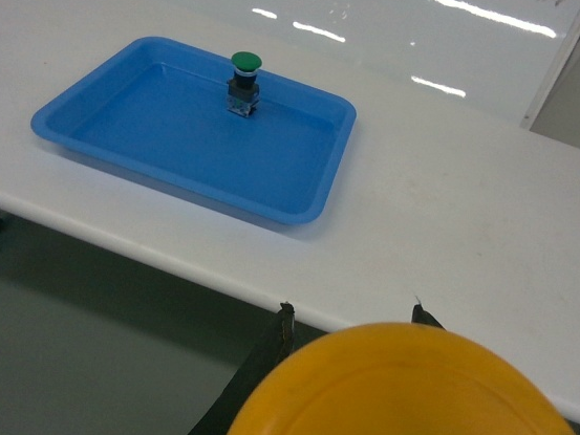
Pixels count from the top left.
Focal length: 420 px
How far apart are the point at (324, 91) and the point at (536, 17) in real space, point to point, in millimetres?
Roughly 376 mm in a straight line.
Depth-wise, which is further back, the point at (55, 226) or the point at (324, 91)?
The point at (324, 91) sits farther back.
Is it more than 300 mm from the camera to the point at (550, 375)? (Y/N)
Y
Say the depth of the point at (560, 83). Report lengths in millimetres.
Approximately 685 mm.
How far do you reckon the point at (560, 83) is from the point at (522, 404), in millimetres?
approx 788 mm
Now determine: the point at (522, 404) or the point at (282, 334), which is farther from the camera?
That's the point at (282, 334).
